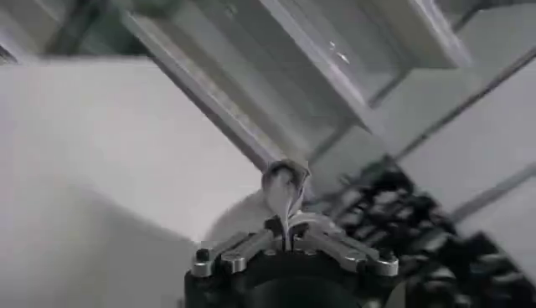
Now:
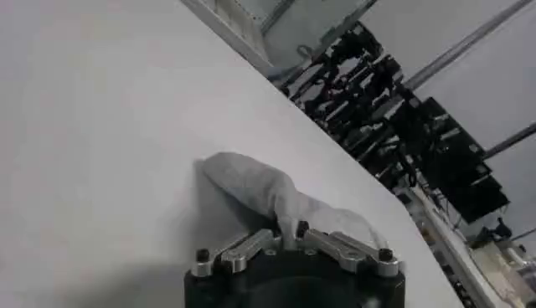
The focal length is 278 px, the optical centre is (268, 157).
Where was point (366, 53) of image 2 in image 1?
[401, 190]
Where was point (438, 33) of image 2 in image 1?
[479, 171]
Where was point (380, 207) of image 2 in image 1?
out of view
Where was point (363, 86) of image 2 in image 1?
[400, 216]
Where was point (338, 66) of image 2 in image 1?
[376, 197]
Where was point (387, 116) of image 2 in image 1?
[432, 249]
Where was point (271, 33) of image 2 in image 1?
[315, 163]
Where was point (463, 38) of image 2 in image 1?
[508, 177]
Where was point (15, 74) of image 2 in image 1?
[158, 238]
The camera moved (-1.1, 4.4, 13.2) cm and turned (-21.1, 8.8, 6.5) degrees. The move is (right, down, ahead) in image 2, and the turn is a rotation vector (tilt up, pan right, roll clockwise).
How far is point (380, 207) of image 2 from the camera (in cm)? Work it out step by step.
In image 1: out of view, so can't triangulate
Depth by eye ≈ 66.5 cm
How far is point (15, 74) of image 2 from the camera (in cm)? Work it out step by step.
In image 1: (158, 238)
Lens distortion: small
Corrected for the turn = (158, 238) rotated by (21.1, -8.8, -6.5) degrees = (116, 150)
Parallax in x = 116 - 15 = 101 px
Pixels from centre = 116 - 268 = -152 px
Depth = (focal length * move right - pixels from centre * move ahead) / parallax = (278 * (-1.1) - (-152) * 13.2) / 101 = (-305.8 - (-2006.4)) / 101 = 1700.6 / 101 = 16.8 cm
